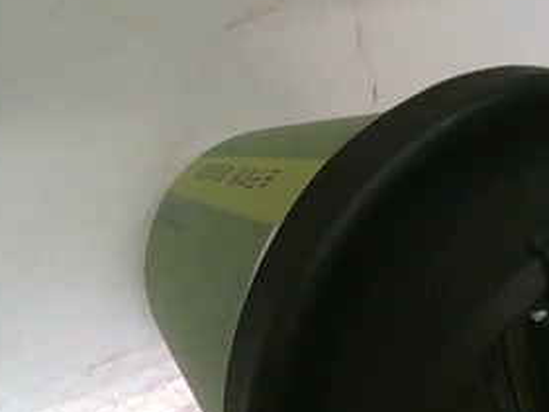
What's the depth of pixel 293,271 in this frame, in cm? 8.6 cm
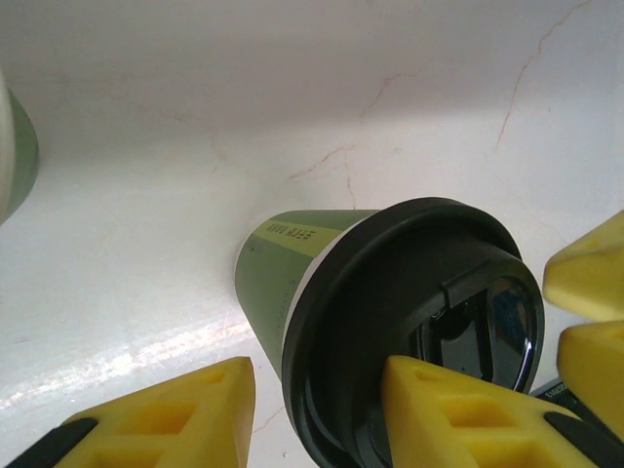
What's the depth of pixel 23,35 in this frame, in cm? 14.6 cm
